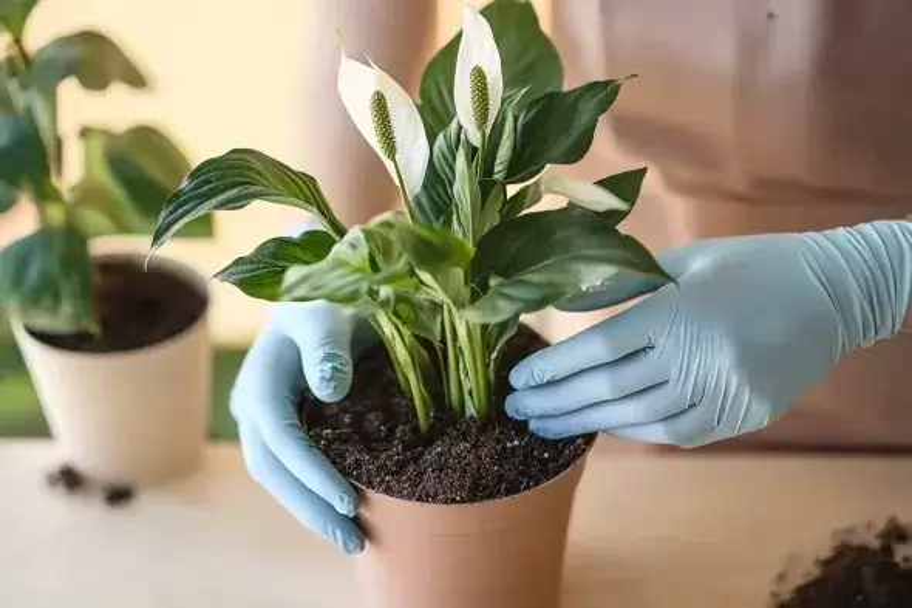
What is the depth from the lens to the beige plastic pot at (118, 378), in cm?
79.2
